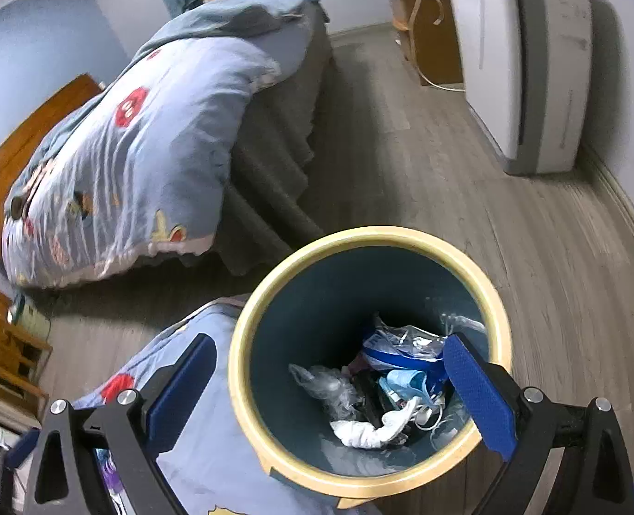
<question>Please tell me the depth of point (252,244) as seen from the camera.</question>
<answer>19.0 in</answer>
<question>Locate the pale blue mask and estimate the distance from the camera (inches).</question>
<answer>(407,382), 13.3 in</answer>
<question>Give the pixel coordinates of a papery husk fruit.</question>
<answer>Not found</answer>
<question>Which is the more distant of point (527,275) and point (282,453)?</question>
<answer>Point (527,275)</answer>
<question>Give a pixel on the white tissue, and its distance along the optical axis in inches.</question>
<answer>(366,433), 12.3 in</answer>
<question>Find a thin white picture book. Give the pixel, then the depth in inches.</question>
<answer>Not found</answer>
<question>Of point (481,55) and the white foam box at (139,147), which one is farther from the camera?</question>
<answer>White foam box not visible</answer>
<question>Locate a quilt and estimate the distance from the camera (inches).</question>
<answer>(223,479), 8.5 in</answer>
